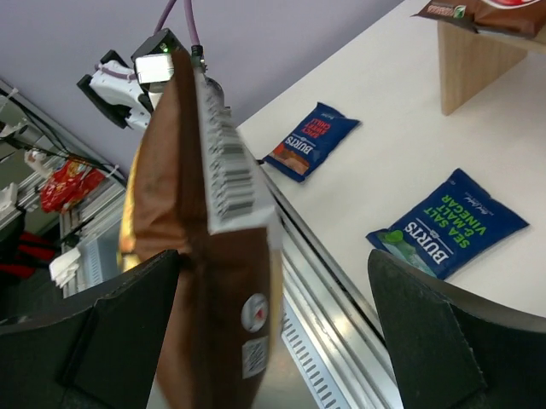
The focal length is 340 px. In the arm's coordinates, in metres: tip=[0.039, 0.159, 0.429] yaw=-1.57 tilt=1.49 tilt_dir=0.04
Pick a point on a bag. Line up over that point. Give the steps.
Bag: at (209, 255)
Spot straight below the gripper: (396, 379)
Error right in the image ≈ -0.024 m
Error up in the image ≈ -0.004 m
Image right, in the arm's axes = (cos(yaw), sin(yaw)) = (cos(-1.57), sin(-1.57)) = (0.001, -1.000)
Image up, in the arm's axes = (-sin(yaw), cos(yaw)) = (1.000, 0.001)
Move = error right × image right + error up × image up = -0.024 × (0.001, -1.000) + (-0.004) × (1.000, 0.001) = (-0.004, 0.024) m
New position = tip + move = (0.039, 0.159) + (-0.004, 0.024) = (0.035, 0.183) m
Distance to move = √((-0.004)² + 0.024²) = 0.024 m
Already lined up (within 0.02 m)? 0.024 ≥ 0.02, so no
